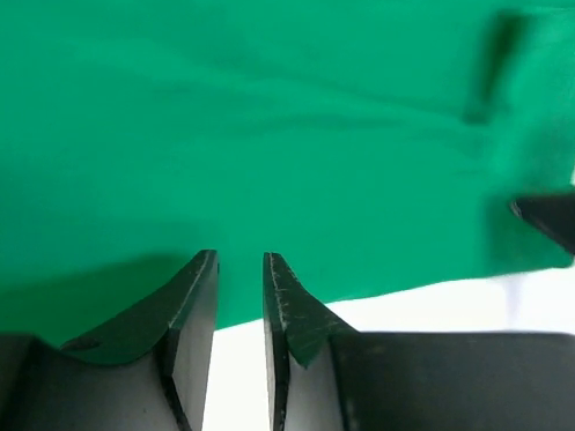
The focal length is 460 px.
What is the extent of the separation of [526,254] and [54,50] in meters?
0.384

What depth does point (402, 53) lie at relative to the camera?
22.2cm

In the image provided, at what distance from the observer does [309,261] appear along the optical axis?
0.225 m

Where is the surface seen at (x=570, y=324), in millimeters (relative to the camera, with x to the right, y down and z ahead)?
(323, 124, 539)

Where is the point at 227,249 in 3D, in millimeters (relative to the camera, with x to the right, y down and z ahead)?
(-26, 14, 196)

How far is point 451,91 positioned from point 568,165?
0.199 meters

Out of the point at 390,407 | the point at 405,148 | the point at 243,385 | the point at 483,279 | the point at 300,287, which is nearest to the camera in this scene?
the point at 390,407

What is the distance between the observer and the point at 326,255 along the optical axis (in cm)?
23.0

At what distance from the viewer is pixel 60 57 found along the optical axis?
4.68 inches

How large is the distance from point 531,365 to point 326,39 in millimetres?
174

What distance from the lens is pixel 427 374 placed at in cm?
3.3

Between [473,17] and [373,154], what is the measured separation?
0.099 meters

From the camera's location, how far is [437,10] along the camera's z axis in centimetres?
23.0

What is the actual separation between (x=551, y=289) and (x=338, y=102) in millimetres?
366

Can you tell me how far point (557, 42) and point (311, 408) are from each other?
358 mm

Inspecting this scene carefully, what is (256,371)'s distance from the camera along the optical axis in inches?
8.32

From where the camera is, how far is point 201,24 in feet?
0.489

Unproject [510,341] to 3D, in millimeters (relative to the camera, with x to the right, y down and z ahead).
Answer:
(17, 10, 36)

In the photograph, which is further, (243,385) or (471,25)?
(471,25)

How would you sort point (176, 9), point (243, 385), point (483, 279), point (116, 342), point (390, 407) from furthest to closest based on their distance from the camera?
1. point (483, 279)
2. point (243, 385)
3. point (176, 9)
4. point (116, 342)
5. point (390, 407)

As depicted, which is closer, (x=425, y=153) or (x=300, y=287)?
(x=300, y=287)

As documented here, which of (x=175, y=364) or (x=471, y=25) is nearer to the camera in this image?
(x=175, y=364)

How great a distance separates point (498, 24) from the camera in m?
0.269
